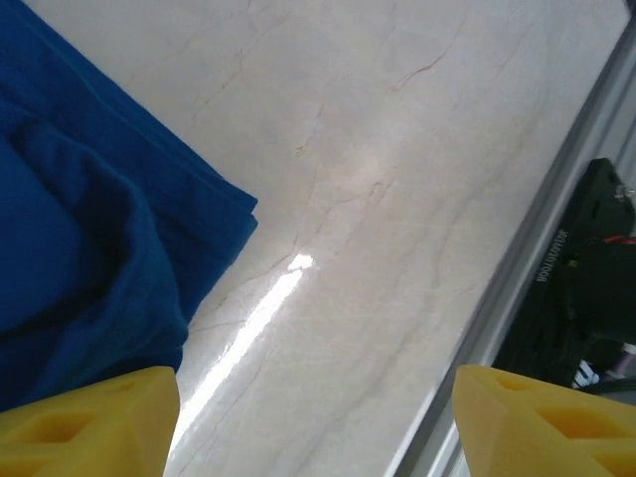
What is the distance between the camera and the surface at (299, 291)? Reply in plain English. I'd say 6.6 inches.
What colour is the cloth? Dark blue
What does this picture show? A gripper's view of a shiny, pale marble-patterned surface with a piece of cloth on the left and a metal rail with dark equipment on the right.
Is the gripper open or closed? The gripper is open, with a wide gap between its fingers.
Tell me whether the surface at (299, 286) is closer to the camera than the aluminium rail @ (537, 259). yep
